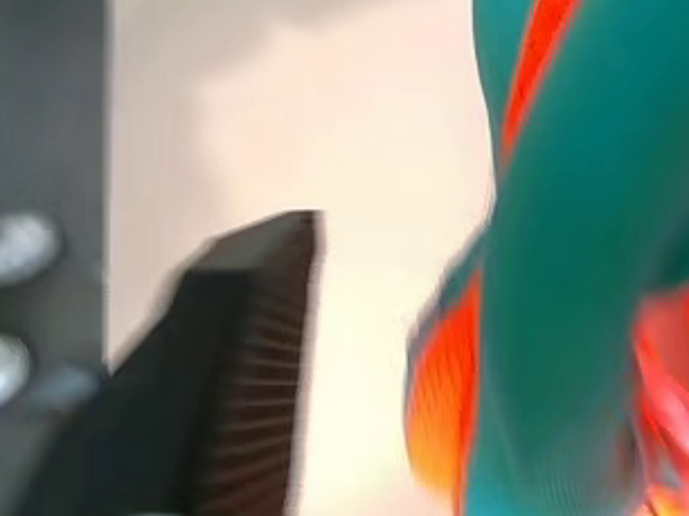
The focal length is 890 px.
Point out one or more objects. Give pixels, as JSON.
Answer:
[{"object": "teal strap", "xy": [640, 203]}]

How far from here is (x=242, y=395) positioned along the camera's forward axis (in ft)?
0.238

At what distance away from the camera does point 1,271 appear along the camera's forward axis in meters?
1.121

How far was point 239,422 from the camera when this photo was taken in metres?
0.072

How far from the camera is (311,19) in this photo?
39.1cm

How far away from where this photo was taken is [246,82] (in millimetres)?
375
